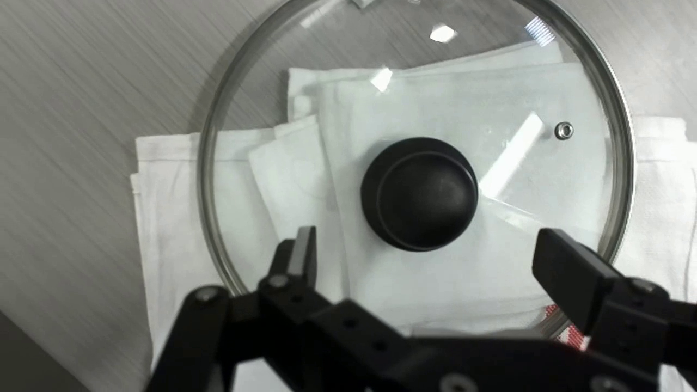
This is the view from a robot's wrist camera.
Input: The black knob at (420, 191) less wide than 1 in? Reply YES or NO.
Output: NO
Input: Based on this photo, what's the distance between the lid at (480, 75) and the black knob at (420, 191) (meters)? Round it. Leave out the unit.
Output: 0.08
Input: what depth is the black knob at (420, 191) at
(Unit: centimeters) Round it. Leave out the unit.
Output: 20
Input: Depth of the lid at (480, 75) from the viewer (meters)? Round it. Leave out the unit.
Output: 0.23
